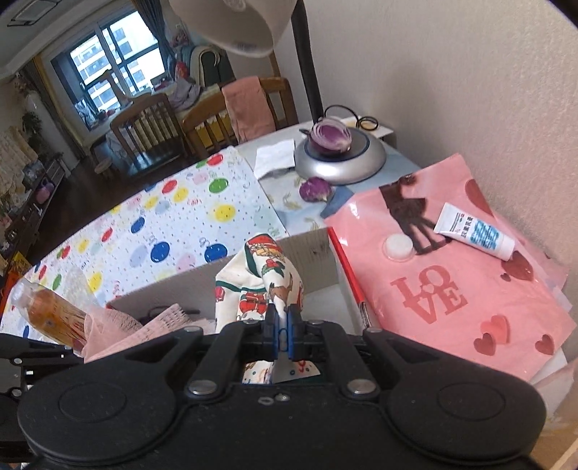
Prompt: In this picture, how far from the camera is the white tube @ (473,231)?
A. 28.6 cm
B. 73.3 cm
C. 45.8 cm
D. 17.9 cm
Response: A

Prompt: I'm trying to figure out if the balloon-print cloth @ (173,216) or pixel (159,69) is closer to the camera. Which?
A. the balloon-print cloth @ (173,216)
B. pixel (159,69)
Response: A

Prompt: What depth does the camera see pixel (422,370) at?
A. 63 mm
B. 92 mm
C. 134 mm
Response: A

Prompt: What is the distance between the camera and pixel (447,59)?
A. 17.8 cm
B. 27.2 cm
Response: B

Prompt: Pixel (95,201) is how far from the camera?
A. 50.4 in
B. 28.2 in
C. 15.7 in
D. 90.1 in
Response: D

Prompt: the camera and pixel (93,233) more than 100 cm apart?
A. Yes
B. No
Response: B

